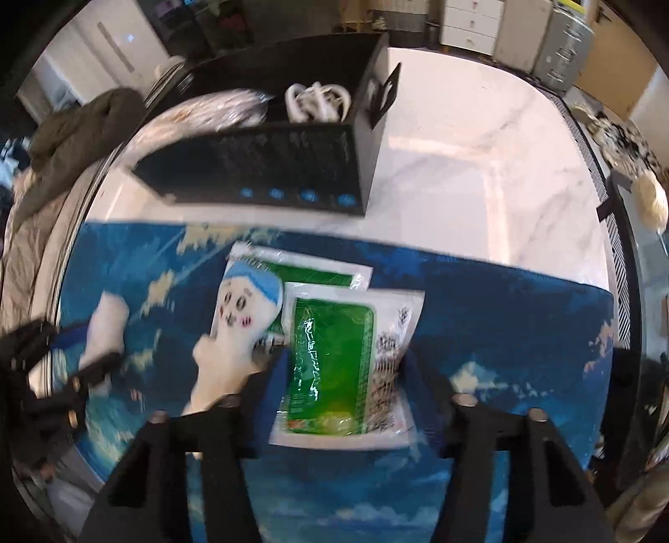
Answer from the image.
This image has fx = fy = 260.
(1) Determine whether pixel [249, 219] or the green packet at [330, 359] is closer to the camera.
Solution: the green packet at [330, 359]
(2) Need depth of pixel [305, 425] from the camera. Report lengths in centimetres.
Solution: around 9.7 centimetres
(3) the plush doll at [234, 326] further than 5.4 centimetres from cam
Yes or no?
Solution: yes
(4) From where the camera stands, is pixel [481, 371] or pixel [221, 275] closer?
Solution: pixel [481, 371]
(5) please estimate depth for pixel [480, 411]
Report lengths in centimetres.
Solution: around 6.6 centimetres
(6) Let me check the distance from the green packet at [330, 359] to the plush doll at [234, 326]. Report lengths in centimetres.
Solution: around 4.5 centimetres
